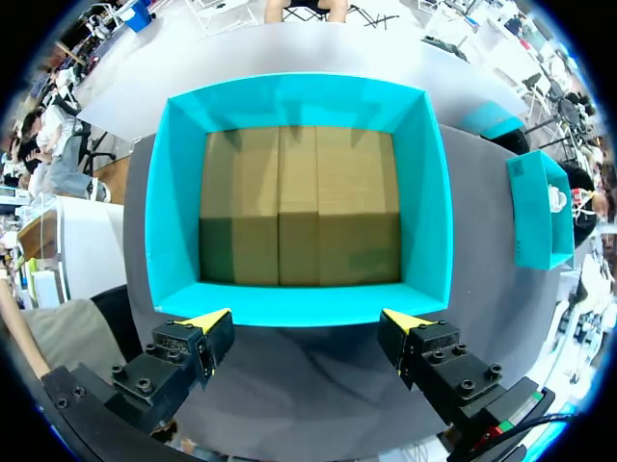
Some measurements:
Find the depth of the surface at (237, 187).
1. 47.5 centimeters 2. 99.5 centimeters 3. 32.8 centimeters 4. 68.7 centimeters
3
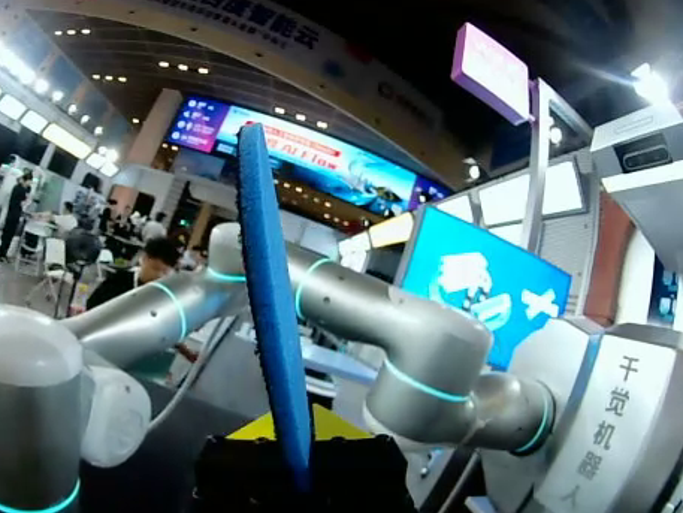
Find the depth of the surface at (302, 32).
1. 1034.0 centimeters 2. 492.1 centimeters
2
